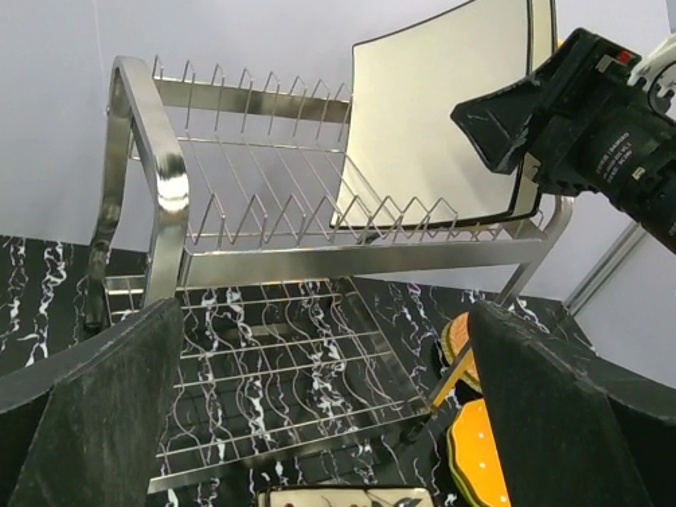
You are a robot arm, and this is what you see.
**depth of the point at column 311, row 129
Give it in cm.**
74.4

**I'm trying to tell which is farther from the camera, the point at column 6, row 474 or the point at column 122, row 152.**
point at column 122, row 152

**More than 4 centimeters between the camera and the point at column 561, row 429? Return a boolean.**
true

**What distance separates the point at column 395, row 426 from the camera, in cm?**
74.2

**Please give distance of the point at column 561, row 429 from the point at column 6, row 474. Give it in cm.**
8.7

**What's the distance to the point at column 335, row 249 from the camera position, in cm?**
38.8

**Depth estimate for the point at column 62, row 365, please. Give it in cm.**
9.4

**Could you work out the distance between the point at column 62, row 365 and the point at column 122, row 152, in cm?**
43.2

